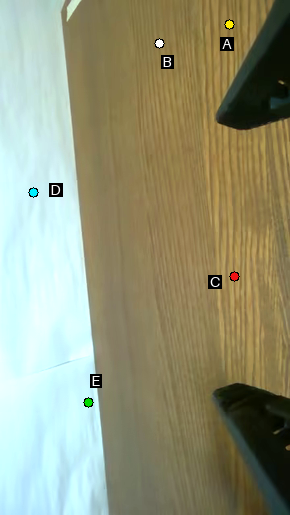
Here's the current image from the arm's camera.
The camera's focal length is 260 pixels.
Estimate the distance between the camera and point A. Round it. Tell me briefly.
Somewhere near 27 centimeters.
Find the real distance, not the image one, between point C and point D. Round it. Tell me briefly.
About 46 centimeters, straight-line.
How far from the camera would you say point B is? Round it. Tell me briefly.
35 centimeters or so.
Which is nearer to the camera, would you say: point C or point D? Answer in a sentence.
Pretty sure it's point C.
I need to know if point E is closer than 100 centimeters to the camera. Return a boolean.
True
